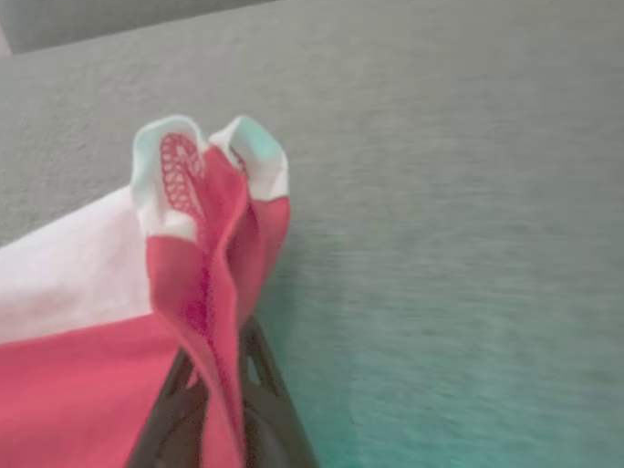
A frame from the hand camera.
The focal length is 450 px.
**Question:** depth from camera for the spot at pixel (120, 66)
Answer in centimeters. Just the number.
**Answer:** 17.7

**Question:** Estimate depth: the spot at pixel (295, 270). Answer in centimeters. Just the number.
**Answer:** 12.2

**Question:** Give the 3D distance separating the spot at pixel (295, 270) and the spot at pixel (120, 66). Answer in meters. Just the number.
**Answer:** 0.118

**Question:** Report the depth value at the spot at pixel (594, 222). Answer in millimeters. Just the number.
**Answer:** 121

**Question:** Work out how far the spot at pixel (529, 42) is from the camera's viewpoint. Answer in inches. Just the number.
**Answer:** 5.9

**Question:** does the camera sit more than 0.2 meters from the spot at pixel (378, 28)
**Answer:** no

